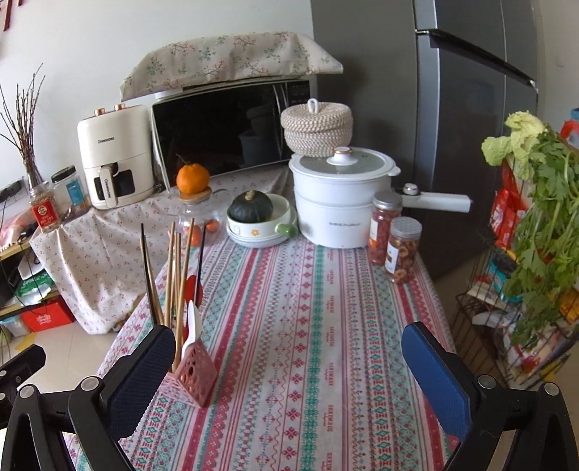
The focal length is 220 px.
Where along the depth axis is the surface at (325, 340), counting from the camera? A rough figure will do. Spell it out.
Forty-one centimetres.
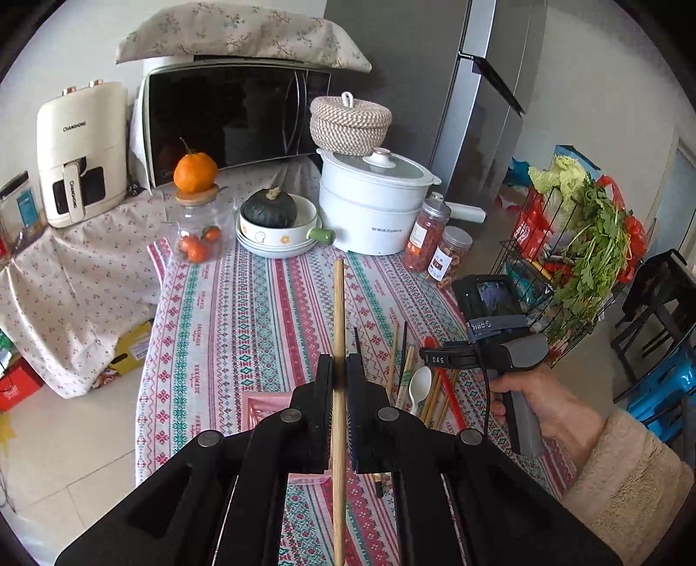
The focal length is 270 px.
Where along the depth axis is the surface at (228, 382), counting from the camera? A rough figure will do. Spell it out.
Thirty-one centimetres.
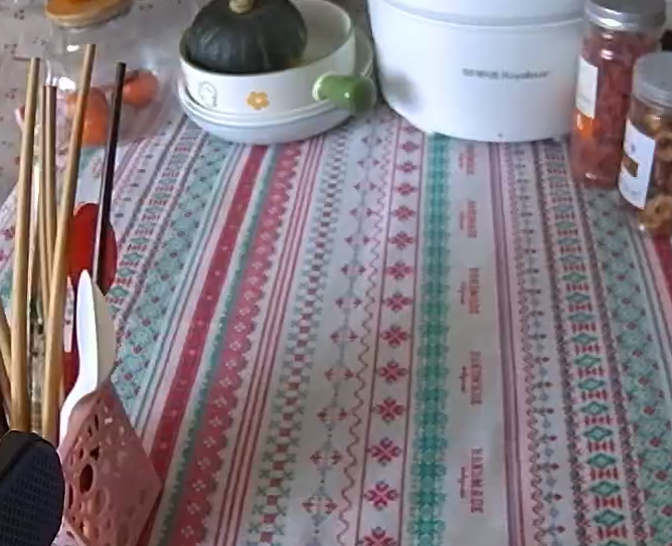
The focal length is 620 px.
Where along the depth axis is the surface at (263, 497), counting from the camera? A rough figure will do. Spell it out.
Thirty-nine centimetres.
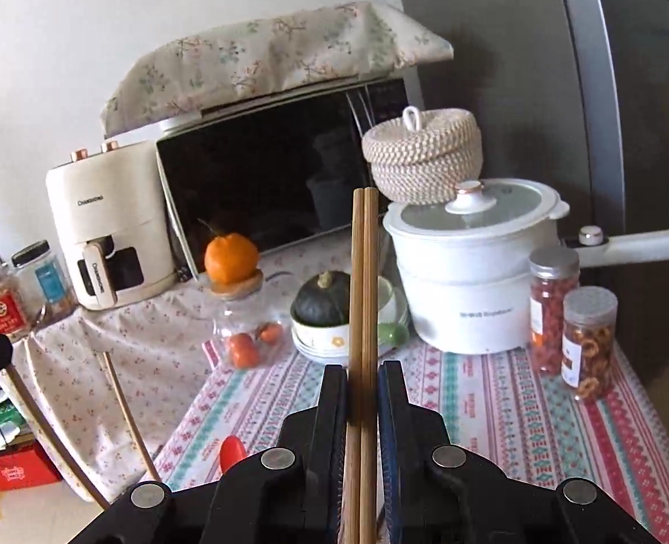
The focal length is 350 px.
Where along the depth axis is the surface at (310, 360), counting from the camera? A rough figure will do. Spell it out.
Sixty-two centimetres.
